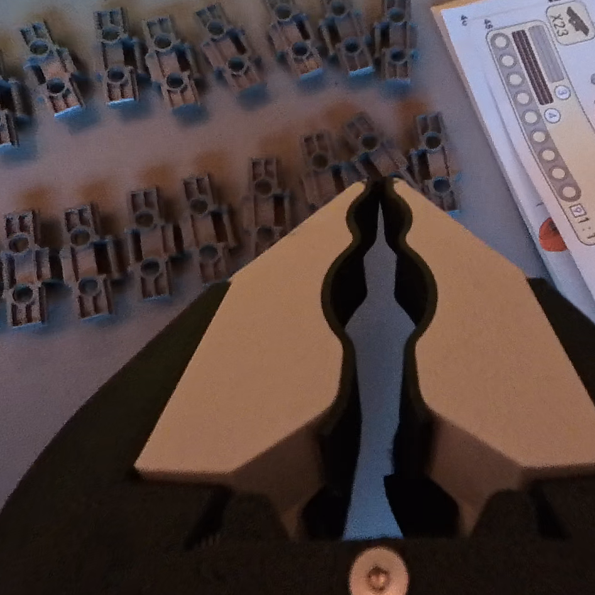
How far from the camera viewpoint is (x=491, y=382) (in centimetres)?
7.4

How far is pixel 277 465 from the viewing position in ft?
0.233

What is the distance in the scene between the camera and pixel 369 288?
17.1cm

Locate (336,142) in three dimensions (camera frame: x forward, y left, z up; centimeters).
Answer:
(17.7, -1.5, 5.6)

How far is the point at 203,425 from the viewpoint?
7.6 cm

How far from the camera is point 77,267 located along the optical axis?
0.177 metres

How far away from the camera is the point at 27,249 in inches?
7.00

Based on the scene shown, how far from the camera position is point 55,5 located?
19.4 cm

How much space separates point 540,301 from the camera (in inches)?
3.36

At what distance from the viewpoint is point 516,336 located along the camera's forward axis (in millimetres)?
80
